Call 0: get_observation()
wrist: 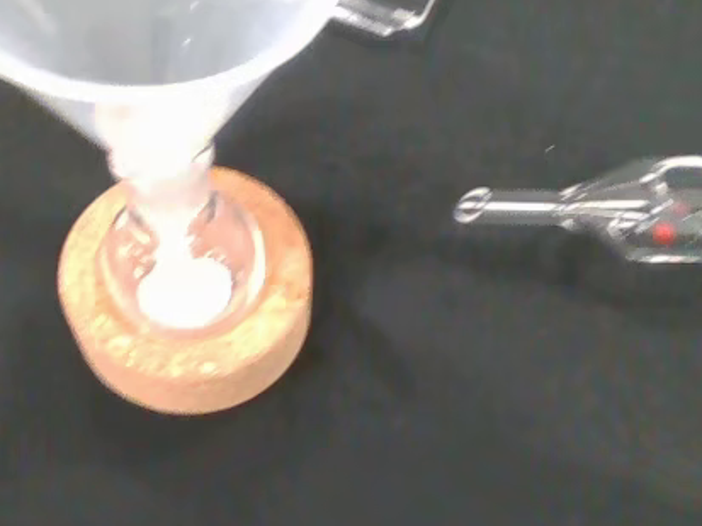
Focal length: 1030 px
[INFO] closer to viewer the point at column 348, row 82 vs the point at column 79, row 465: the point at column 79, row 465
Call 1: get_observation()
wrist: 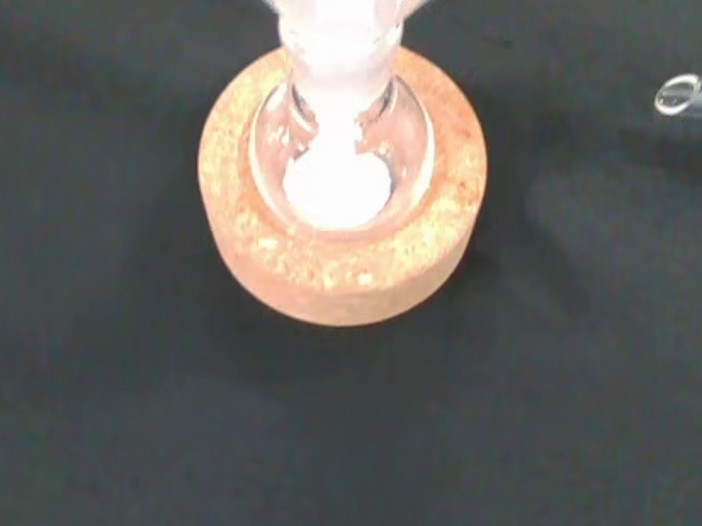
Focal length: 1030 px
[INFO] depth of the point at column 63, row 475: 0.28 m
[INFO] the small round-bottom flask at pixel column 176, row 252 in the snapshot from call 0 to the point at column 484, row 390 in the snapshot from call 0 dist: 0.11 m
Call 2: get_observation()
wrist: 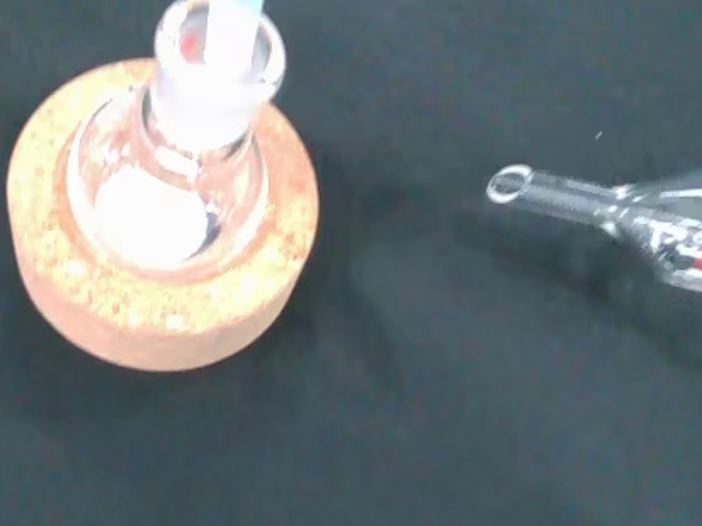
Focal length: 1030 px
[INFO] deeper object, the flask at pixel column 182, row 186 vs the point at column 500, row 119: the point at column 500, row 119
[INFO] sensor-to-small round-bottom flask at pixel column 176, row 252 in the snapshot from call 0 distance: 0.31 m
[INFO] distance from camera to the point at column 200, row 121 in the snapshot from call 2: 0.23 m
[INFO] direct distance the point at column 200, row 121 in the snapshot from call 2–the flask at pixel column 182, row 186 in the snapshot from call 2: 0.03 m
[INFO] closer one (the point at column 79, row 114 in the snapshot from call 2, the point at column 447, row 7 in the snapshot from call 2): the point at column 79, row 114 in the snapshot from call 2
